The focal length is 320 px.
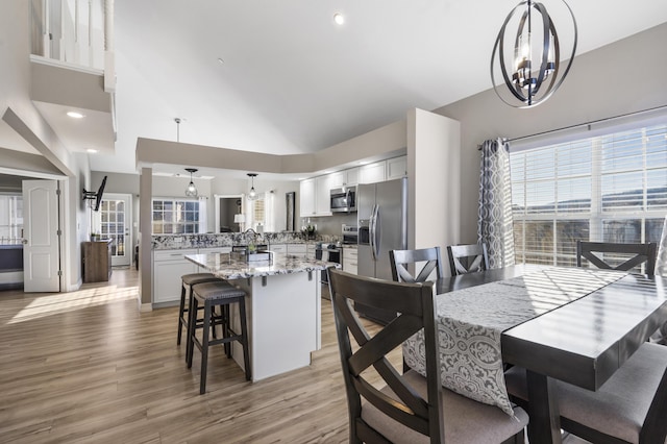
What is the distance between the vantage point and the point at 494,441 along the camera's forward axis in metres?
1.03

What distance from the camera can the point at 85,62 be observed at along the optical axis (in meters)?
4.93

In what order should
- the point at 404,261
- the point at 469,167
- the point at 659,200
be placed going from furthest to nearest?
the point at 469,167 → the point at 659,200 → the point at 404,261

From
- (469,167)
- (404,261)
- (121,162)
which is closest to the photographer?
(404,261)

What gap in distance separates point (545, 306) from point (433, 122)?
2.74 m

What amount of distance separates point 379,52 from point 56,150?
13.2ft

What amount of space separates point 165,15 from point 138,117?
10.5 ft

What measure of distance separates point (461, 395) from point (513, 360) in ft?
1.02

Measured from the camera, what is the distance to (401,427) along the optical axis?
42.9 inches

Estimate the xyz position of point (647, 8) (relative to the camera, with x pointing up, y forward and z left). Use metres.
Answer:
(1.60, 2.41, -2.36)

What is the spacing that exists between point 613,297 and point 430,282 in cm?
130

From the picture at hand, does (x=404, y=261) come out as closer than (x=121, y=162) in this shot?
Yes

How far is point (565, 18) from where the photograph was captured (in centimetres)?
260

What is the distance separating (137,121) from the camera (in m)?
6.61

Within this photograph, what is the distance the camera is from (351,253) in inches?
187

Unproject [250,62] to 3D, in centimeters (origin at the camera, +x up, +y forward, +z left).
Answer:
(218, 437, 113)

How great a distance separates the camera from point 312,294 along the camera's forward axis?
2.82m

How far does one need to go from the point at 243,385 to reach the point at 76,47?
3297mm

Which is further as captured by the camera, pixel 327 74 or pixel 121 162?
pixel 121 162

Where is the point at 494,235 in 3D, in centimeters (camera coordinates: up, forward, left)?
(-14, 343, -173)

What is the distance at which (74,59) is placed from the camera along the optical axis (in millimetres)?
2922

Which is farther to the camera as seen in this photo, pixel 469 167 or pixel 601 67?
pixel 469 167

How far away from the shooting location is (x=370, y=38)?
340 centimetres
